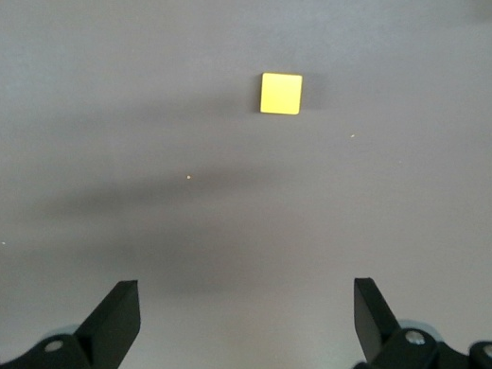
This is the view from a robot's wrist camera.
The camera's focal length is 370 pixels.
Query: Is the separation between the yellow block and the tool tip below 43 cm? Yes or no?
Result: Yes.
